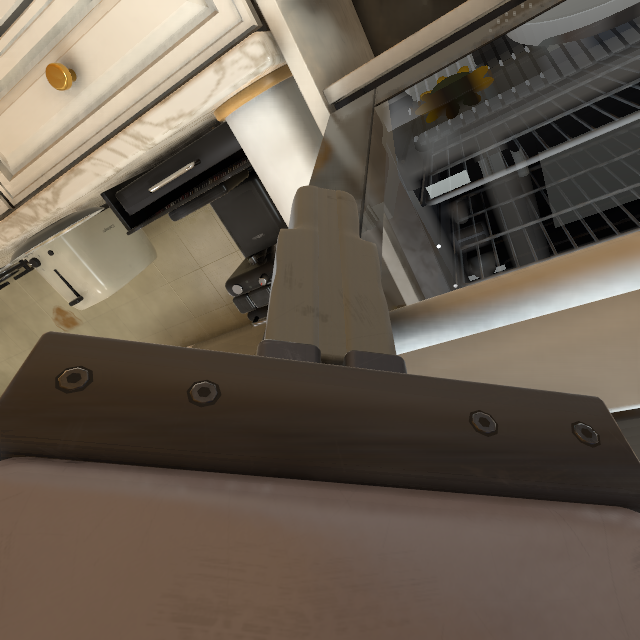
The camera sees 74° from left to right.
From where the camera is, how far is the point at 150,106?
544 millimetres

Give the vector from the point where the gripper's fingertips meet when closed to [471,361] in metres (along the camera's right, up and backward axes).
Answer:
(0.056, -0.049, -0.006)

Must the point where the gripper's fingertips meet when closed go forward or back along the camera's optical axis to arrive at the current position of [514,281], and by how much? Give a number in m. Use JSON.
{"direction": "back", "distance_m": 0.036}

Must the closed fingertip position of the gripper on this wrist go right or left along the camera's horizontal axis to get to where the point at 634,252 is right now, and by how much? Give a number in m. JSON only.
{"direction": "right", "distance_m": 0.075}

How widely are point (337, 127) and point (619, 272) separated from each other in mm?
395

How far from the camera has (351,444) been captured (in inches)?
2.36

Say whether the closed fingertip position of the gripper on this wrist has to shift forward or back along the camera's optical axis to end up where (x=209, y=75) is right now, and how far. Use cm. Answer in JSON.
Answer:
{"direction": "forward", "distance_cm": 33.1}

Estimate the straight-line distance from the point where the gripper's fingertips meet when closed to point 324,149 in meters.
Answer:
0.300

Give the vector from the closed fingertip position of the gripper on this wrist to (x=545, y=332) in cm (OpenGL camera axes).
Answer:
(7.9, -3.8, 0.2)

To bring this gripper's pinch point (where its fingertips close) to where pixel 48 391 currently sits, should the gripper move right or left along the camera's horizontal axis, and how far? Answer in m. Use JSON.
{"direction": "left", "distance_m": 0.036}

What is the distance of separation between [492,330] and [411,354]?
0.106 ft

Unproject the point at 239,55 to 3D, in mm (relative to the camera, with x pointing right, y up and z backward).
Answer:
(-87, 287, -463)

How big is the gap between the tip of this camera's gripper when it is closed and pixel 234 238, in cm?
82.8

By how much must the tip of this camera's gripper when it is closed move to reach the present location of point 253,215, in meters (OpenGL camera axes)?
(-0.140, 0.187, -0.749)

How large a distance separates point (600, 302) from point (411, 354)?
68 mm

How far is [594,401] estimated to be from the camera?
0.247ft

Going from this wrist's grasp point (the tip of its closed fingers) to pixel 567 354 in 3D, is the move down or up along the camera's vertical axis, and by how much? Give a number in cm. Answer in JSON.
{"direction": "down", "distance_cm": 4.5}

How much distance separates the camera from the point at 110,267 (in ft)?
3.437

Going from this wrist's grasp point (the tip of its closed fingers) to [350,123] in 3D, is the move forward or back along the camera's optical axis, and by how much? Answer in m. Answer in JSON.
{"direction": "forward", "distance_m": 0.281}

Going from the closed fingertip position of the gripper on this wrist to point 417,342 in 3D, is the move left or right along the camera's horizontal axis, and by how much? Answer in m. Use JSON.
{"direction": "right", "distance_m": 0.029}
